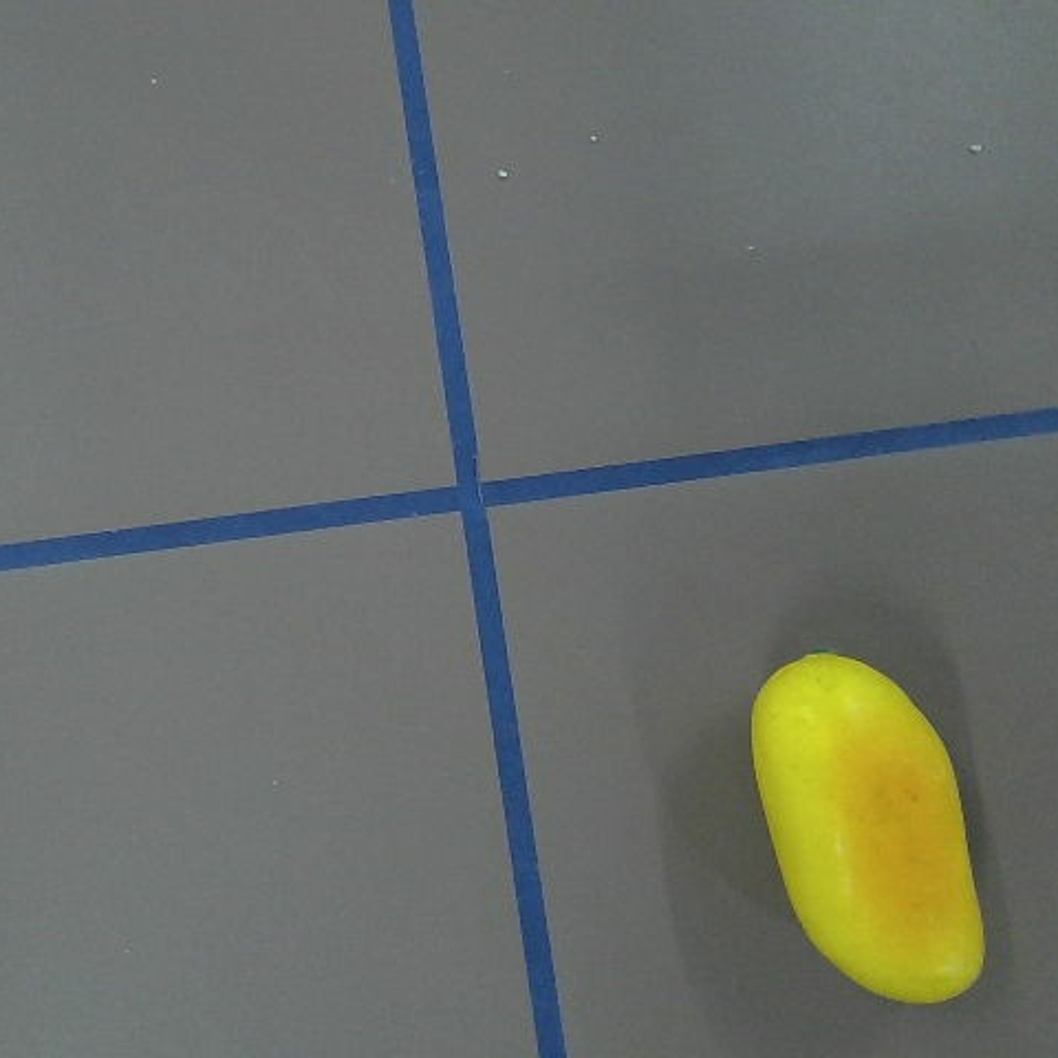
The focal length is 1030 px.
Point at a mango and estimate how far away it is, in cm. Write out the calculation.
Position in the image: (865, 823)
Edge pixels: (825, 653), (912, 1001)
Size in pixels = √((912 − 825)² + (1001 − 653)²) = 359 px
Physical size ≈ 11.5 cm
Depth = focal length × physical size ÷ size in pixels = 1030 × 11.5 ÷ 359 = 33.0 cm
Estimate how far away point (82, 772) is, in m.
0.382
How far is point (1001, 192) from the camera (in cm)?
40.5
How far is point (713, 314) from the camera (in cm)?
40.0
